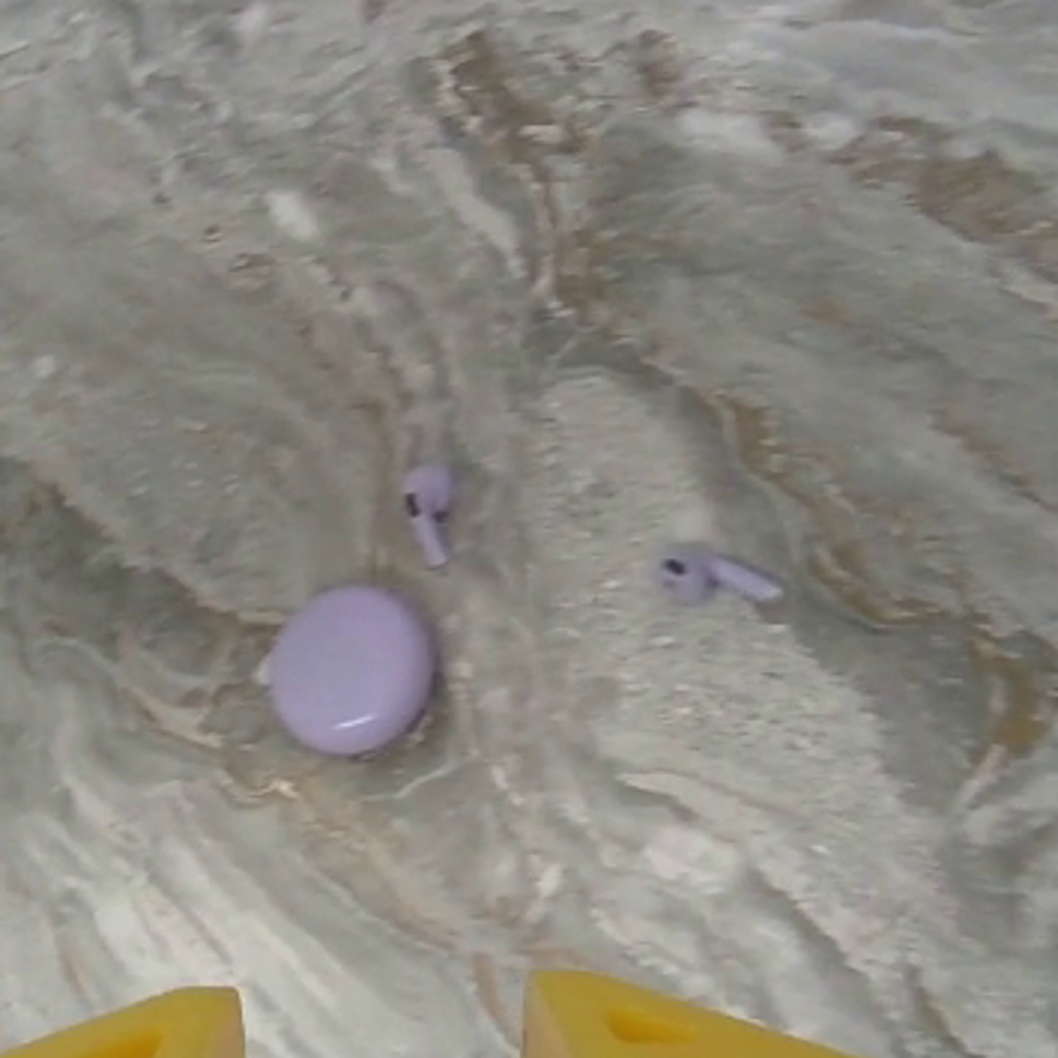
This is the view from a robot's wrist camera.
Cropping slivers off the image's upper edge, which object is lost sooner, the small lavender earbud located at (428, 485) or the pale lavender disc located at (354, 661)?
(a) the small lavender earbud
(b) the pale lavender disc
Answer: (a) the small lavender earbud
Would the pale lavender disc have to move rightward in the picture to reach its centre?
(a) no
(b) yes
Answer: (b) yes
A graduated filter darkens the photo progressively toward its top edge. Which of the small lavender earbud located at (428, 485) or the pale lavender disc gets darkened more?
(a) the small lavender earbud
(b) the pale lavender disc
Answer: (a) the small lavender earbud
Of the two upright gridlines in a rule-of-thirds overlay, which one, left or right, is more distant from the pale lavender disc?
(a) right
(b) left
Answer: (a) right
